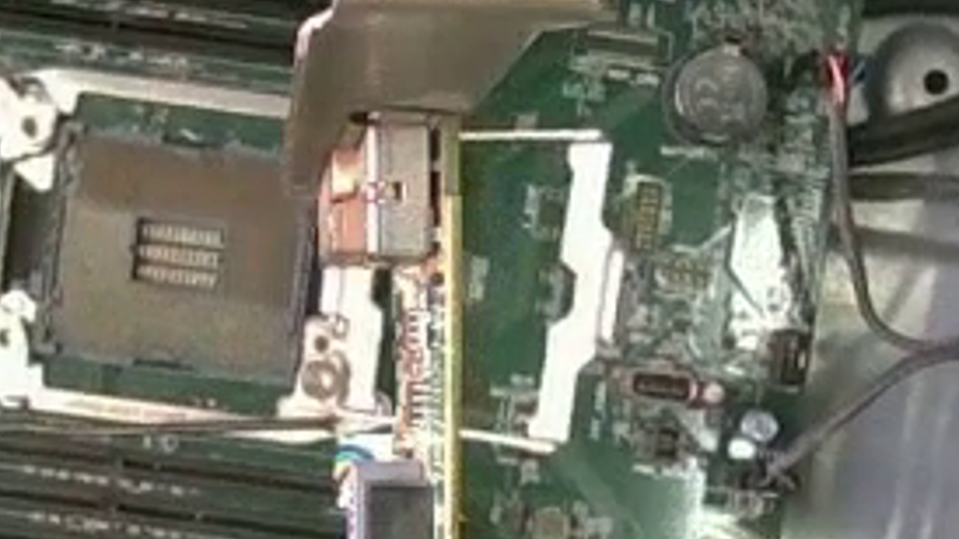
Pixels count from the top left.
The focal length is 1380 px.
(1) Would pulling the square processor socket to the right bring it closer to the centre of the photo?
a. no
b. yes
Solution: b
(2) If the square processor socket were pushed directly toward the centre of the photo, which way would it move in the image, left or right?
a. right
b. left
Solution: a
